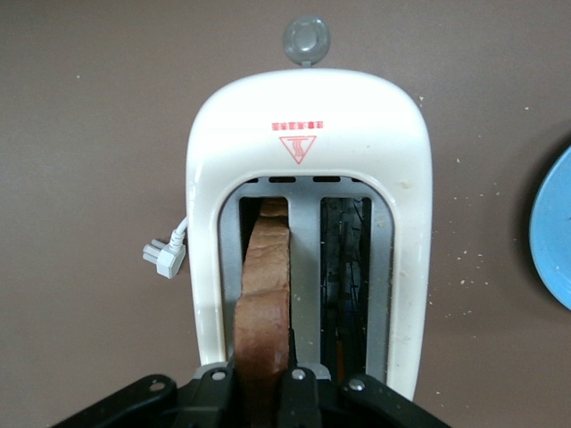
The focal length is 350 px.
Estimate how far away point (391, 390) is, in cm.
10.8
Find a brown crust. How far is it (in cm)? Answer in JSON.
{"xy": [266, 294], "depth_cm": 13.5}
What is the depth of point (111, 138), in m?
0.340
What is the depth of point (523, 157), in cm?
30.3
